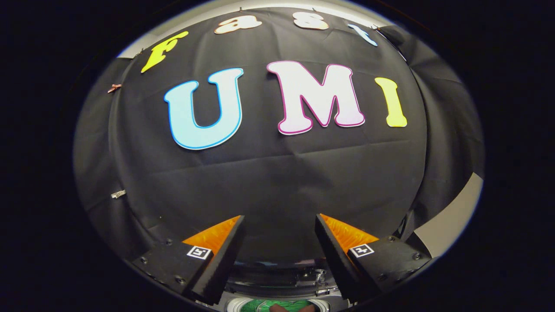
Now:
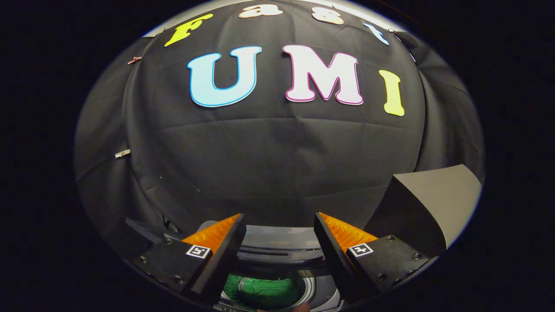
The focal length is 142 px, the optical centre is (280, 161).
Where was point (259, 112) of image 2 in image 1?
[251, 151]
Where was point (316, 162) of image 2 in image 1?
[322, 197]
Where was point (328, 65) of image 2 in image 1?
[321, 82]
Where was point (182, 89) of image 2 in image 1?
[162, 127]
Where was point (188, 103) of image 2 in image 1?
[171, 144]
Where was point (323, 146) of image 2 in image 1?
[327, 179]
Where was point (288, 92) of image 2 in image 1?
[280, 125]
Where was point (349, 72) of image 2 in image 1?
[346, 87]
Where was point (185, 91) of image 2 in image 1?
[166, 130]
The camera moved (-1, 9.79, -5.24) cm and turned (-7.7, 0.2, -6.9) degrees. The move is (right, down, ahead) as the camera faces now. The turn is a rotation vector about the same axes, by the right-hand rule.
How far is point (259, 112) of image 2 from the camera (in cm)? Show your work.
In image 1: (251, 151)
Lens distortion: too large to triangulate
Depth ≈ 48.6 cm
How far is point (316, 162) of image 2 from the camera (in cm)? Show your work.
In image 1: (322, 197)
Lens distortion: too large to triangulate
Depth ≈ 57.7 cm
